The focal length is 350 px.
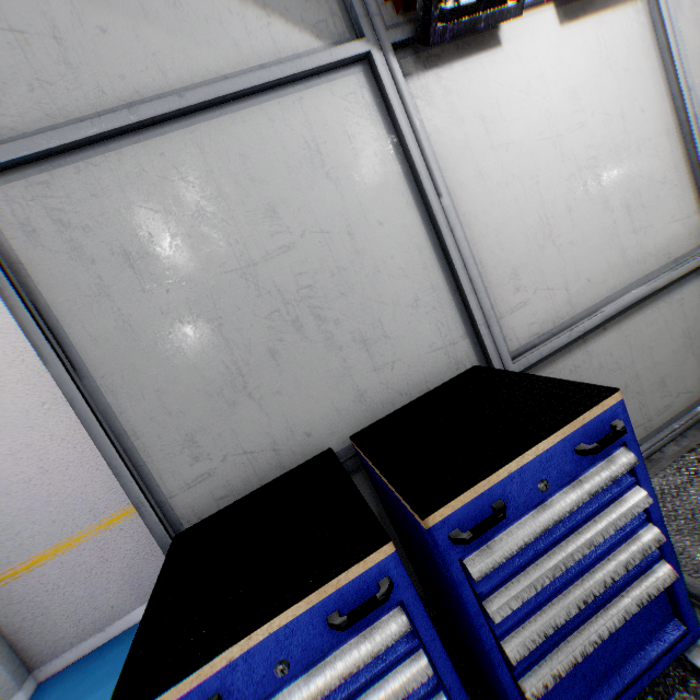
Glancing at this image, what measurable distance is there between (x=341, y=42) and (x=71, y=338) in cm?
190

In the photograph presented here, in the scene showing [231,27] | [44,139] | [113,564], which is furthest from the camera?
[113,564]

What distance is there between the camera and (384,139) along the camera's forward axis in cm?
183

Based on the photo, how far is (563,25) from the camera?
6.84ft

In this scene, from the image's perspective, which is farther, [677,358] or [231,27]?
[677,358]

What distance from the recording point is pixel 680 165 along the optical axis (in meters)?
2.39

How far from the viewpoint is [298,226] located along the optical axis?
1.74 metres

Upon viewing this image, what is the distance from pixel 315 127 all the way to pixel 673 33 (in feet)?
8.13

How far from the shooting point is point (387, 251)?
1.87 meters

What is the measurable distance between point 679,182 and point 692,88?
0.58 meters

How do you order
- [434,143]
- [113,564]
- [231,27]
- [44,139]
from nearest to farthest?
[44,139]
[231,27]
[434,143]
[113,564]

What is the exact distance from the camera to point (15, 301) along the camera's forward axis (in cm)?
141

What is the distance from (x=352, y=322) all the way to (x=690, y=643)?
1.87 meters

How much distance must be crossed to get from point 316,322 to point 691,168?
9.26ft

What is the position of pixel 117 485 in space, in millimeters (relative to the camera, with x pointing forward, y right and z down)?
(3338, -2217, 1288)

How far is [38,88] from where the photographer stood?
1.44 m

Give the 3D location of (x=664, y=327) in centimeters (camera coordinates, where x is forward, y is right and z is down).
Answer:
(244, 219, -16)

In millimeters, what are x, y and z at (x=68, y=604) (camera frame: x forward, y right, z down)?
(3287, -2645, 2388)

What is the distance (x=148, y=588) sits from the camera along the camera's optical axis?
3.46 meters

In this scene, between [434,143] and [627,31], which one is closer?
[434,143]

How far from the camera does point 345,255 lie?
5.95 ft

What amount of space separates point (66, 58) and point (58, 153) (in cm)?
39

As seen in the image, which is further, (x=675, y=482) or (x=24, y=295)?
(x=675, y=482)
